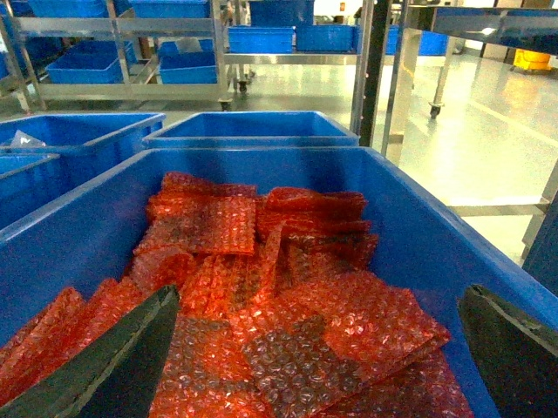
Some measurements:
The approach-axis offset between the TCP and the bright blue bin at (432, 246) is 16.6cm.
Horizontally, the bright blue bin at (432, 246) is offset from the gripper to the right.
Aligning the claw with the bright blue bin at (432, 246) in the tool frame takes 11.2cm to the right and 9.8cm down.
